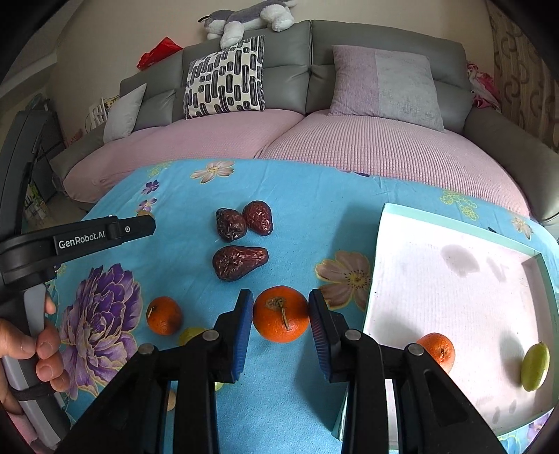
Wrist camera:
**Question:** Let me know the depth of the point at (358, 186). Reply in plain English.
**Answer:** Seen from the camera, the point at (358, 186) lies at a depth of 29.4 cm.

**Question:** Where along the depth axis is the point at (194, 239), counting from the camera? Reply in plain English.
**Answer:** The camera's distance to the point at (194, 239) comes out to 25.4 cm.

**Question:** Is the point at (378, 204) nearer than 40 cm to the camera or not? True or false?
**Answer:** True.

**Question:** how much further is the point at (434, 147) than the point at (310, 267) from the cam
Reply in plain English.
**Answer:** From the camera, the point at (434, 147) is more distant than the point at (310, 267) by 17.0 cm.

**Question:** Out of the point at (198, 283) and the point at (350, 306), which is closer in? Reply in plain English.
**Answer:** Between the point at (198, 283) and the point at (350, 306), the one more in the foreground is the point at (350, 306).

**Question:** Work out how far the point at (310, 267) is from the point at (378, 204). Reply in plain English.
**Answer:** A string stretched from the point at (310, 267) to the point at (378, 204) would measure 14.0 cm.

